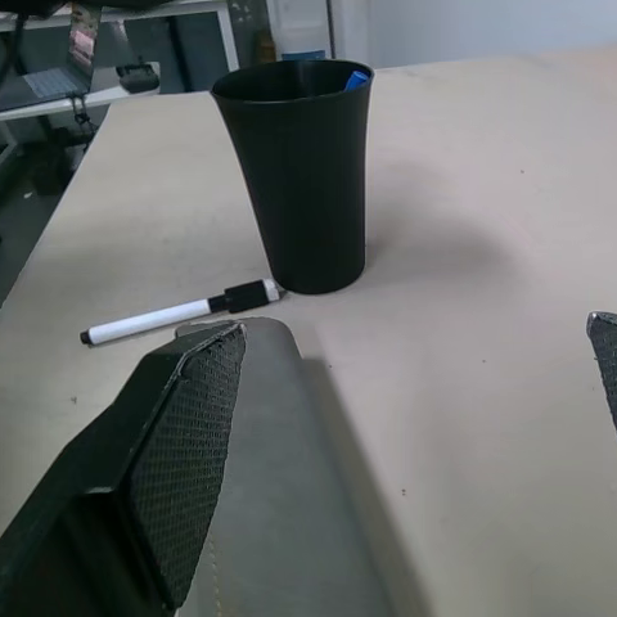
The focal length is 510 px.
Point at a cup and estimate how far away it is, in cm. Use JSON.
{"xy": [292, 169], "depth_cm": 24.9}
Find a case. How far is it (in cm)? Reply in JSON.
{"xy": [268, 513], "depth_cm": 16.3}
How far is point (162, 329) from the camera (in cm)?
28.9
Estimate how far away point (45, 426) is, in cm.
23.9
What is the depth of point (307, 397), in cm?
20.9
